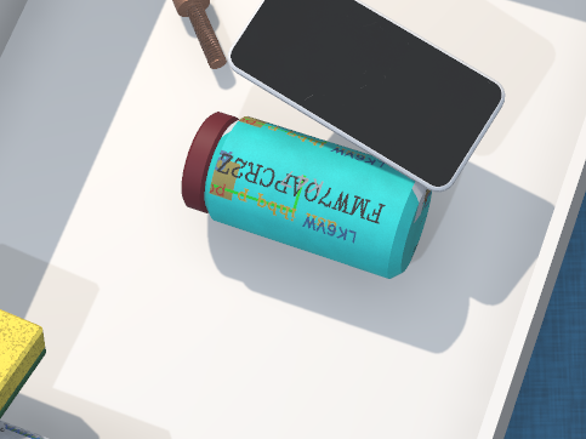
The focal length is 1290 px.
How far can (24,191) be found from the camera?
0.84 m

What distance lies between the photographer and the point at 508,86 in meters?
0.81

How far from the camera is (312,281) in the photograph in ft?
2.61

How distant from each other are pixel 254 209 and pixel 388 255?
8.4 centimetres

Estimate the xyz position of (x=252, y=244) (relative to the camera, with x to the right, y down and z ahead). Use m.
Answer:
(-0.025, 0.015, 0.807)

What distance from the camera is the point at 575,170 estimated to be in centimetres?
61.9

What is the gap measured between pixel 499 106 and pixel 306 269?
0.520 ft

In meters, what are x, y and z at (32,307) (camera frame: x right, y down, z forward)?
(-0.162, 0.055, 0.816)

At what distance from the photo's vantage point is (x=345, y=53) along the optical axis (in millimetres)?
752

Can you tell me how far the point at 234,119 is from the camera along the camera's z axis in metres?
0.78

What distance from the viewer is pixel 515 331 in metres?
0.60

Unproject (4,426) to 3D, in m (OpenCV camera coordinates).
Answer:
(-0.163, 0.117, 0.742)

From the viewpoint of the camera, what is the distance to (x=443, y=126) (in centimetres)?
73.8

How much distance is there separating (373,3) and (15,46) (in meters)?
0.24

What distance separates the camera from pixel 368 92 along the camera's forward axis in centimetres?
74.6
